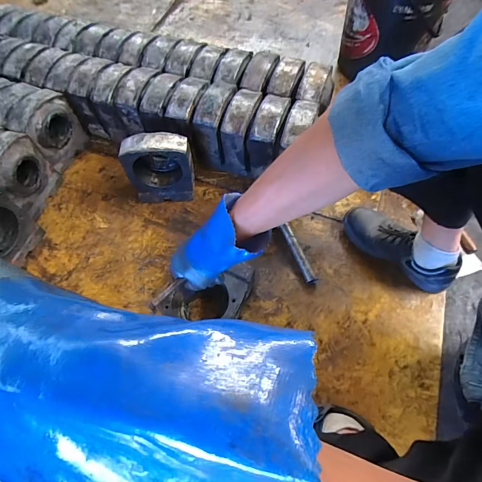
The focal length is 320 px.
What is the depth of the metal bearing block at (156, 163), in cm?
85.3
